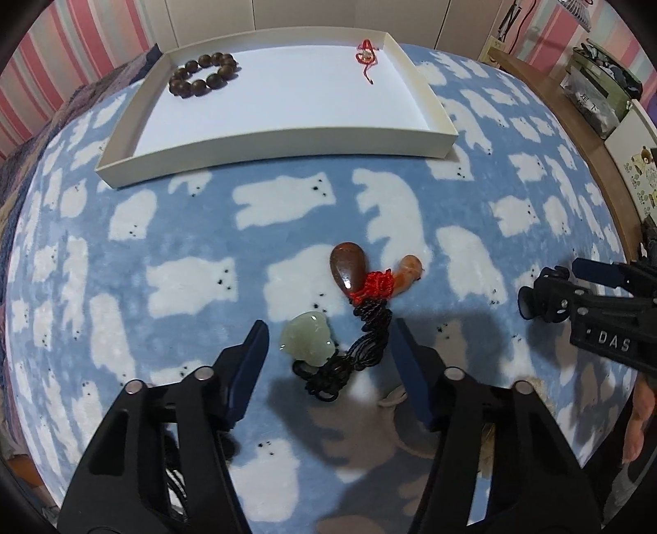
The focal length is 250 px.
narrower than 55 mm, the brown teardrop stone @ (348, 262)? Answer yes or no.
yes
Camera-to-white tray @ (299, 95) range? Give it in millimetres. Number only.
227
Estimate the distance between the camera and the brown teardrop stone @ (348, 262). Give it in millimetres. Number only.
165
